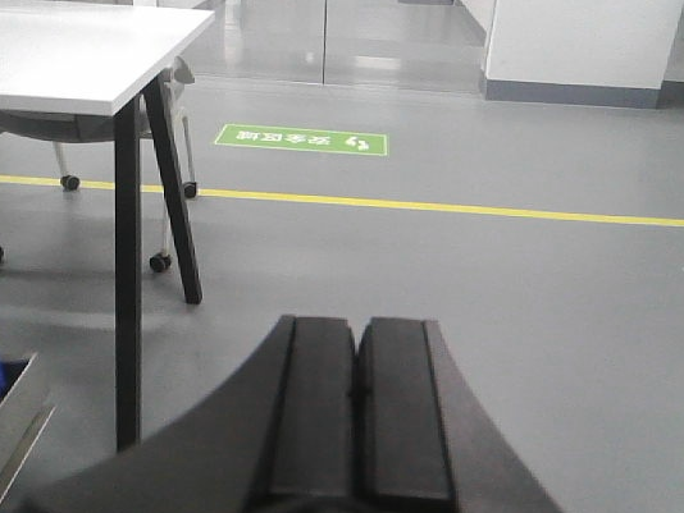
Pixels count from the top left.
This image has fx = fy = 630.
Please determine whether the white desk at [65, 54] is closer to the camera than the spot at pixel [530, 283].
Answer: Yes
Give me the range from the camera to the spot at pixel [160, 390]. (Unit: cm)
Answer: Roughly 145.2 cm
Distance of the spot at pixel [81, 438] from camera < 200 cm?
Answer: Yes
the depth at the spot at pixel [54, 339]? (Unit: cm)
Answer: Roughly 160.8 cm
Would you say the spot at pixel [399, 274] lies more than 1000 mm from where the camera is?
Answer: Yes
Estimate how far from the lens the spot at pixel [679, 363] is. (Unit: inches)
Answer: Roughly 65.1 in
